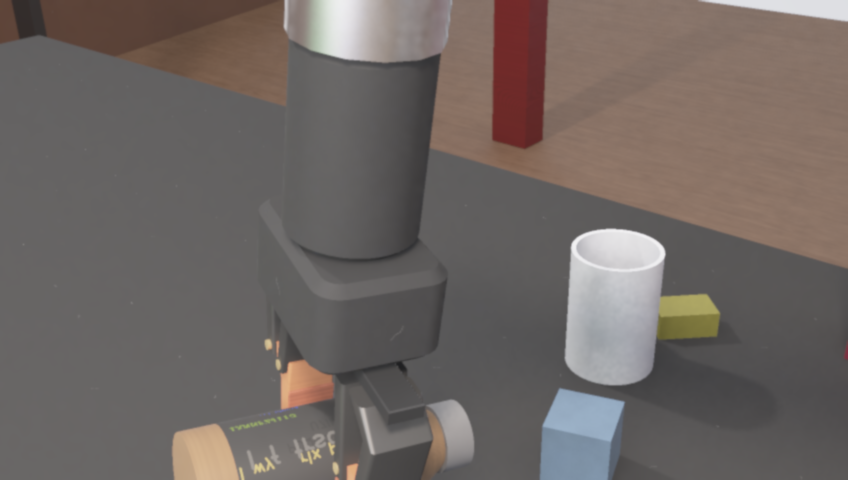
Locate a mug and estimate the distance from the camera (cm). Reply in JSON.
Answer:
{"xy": [613, 306], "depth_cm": 66.0}

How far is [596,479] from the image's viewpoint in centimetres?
58.2

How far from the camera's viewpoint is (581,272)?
2.180 feet

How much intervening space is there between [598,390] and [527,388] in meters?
0.051

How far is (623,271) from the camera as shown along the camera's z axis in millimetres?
646

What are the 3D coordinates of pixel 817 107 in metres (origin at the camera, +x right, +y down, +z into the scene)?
(1.518, -0.511, 3.670)

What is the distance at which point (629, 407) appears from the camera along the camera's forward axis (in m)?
0.664

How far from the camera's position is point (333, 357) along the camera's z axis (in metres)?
0.323

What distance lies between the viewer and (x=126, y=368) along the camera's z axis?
718 millimetres

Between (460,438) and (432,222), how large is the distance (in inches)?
21.13

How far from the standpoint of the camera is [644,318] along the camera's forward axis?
26.31 inches

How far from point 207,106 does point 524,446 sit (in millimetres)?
799

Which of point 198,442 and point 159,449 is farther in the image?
point 159,449

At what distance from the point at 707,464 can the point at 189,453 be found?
1.223 ft

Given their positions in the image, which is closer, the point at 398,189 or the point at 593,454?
the point at 398,189

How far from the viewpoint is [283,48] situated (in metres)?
4.576

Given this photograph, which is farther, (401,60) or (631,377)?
(631,377)

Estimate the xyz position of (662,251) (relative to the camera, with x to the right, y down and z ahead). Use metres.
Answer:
(0.168, 0.008, 0.672)
